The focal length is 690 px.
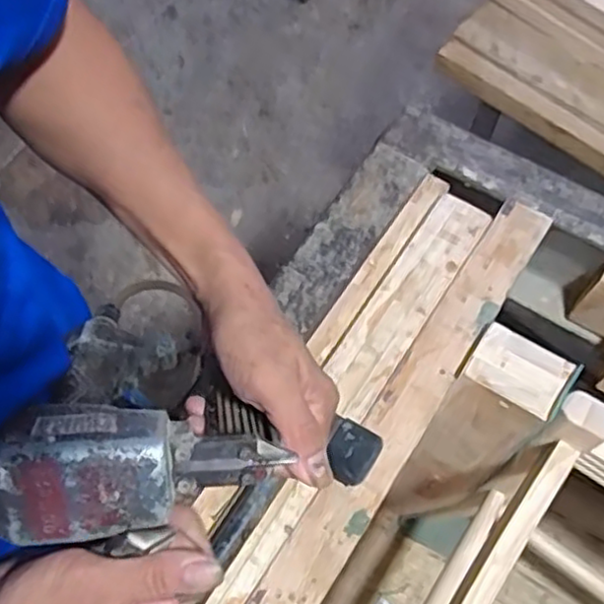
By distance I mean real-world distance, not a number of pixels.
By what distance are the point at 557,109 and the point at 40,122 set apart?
64.1cm

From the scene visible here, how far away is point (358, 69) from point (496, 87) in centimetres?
110.6

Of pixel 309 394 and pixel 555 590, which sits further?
pixel 555 590

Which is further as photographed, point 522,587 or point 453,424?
point 522,587

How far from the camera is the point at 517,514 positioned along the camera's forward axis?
58.9cm

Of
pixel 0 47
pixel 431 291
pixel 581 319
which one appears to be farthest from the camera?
pixel 581 319

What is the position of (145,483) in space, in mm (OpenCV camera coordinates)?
(-79, 92, 336)

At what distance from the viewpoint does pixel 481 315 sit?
2.141ft

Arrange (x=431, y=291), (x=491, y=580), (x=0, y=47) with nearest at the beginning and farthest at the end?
(x=0, y=47) → (x=491, y=580) → (x=431, y=291)

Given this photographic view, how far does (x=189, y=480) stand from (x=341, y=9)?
193.3cm

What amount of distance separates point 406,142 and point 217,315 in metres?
0.411

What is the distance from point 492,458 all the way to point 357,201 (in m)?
0.285

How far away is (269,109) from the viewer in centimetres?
189.7

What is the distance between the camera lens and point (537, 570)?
0.965 m

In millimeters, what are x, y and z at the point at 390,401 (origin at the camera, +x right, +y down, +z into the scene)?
(76, 88, 607)

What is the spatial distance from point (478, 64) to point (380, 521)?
604 mm

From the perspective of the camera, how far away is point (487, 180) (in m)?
0.737

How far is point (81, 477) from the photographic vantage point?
0.326 meters

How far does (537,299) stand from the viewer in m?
0.813

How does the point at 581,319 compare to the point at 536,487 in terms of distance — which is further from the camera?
the point at 581,319

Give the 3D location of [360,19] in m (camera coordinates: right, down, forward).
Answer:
(0.148, -0.754, 2.039)

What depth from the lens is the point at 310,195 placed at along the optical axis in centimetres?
175.5

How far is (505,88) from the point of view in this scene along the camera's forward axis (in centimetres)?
89.2
